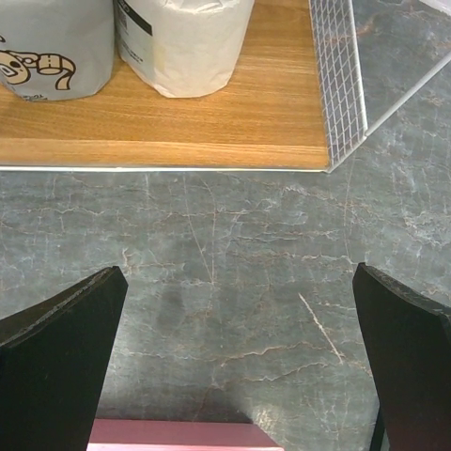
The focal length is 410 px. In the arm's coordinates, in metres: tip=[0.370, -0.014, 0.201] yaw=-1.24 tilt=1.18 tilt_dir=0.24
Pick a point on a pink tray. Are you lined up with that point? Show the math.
Pink tray: at (118, 429)
Going straight down, the gripper lands at: (190, 314)
Gap right in the picture ≈ -0.048 m
Gap up in the picture ≈ -0.079 m
Picture right, in the arm's axes = (cos(yaw), sin(yaw)) = (cos(-1.24), sin(-1.24)) = (0.325, -0.946)
Picture up, in the arm's axes = (-sin(yaw), cos(yaw)) = (0.946, 0.325)
Move = gap right · picture right + gap up · picture up = -0.048 · (0.325, -0.946) + (-0.079) · (0.946, 0.325) = (-0.090, 0.020) m
Goal = tip + move = (0.370, -0.014) + (-0.090, 0.020) = (0.280, 0.006) m
Length of the move = √((-0.090)² + 0.020²) = 0.092 m
Lined up (within 0.02 m)? 0.092 ≥ 0.02, so no
